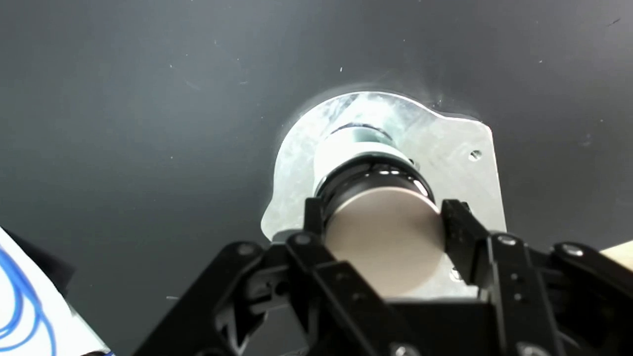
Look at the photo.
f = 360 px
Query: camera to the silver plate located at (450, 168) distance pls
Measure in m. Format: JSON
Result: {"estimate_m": 0.260}
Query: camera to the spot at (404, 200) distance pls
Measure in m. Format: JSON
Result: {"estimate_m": 0.150}
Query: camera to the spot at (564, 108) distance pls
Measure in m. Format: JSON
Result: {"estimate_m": 0.256}
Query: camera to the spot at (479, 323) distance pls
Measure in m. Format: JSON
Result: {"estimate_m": 0.088}
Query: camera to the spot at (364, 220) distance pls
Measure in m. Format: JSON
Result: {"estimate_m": 0.153}
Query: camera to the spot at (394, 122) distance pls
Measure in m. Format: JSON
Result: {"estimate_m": 0.253}
